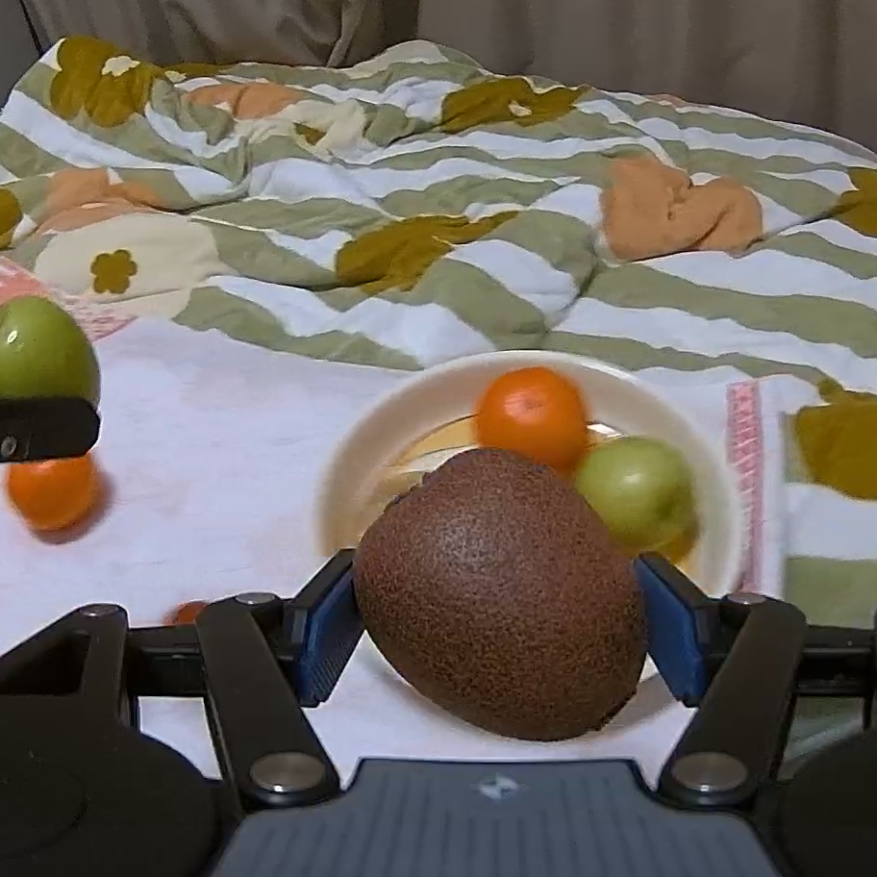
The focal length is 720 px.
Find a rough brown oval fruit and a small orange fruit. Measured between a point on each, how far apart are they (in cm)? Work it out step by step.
Rough brown oval fruit: pixel (498, 594), depth ~ 11.7 cm
Small orange fruit: pixel (531, 413), depth ~ 33.9 cm
Offset across the image ~ 3.0 cm
Depth offset = 33.9 - 11.7 = 22.2 cm
Distance = sqrt(offset across the image**2 + depth offset**2) = sqrt(3.0**2 + 22.2**2) = 22.4 cm
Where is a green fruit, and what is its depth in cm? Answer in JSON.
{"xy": [23, 347], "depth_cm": 17.6}
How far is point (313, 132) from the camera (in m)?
1.073
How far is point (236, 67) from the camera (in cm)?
132.9
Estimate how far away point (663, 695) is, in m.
0.280
